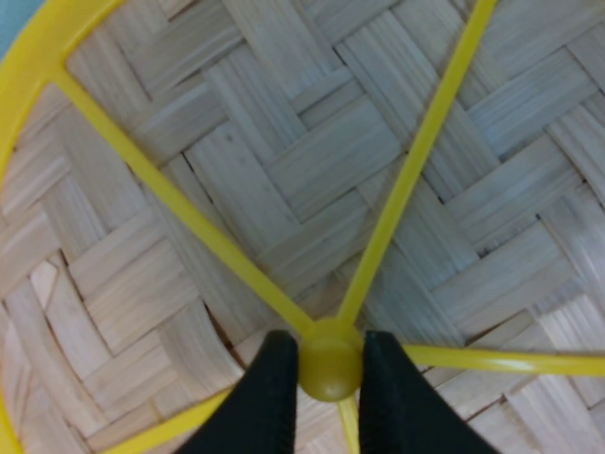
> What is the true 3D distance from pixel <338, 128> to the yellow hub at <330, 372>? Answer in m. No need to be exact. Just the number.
0.05
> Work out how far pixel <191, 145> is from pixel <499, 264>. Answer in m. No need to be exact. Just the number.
0.07
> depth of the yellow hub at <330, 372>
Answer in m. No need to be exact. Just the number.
0.11
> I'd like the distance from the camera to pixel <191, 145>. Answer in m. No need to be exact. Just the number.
0.12
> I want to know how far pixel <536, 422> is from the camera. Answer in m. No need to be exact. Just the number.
0.12
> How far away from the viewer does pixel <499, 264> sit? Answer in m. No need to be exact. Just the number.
0.12
